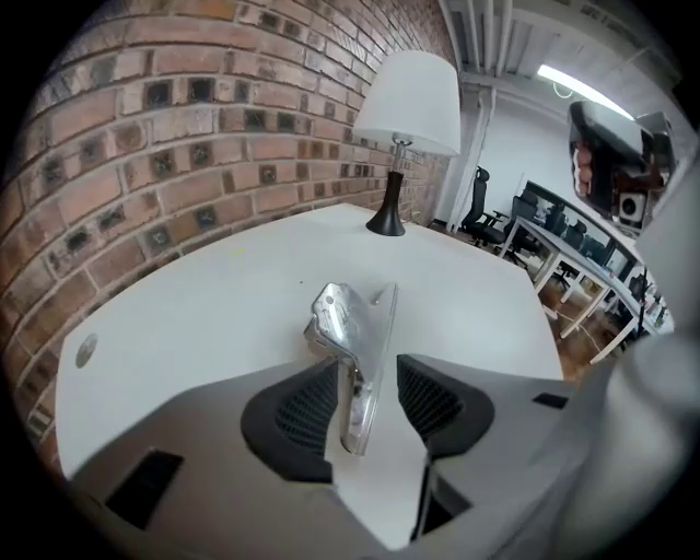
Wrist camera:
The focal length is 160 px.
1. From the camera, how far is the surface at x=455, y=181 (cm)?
About 223.1 centimeters
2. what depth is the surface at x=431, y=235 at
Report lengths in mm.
About 398 millimeters
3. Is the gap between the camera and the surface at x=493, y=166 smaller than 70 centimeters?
No
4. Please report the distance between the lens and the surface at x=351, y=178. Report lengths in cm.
About 55.1 centimeters
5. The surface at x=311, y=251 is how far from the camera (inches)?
About 10.8 inches
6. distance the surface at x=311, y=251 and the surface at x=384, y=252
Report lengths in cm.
About 13.2 centimeters
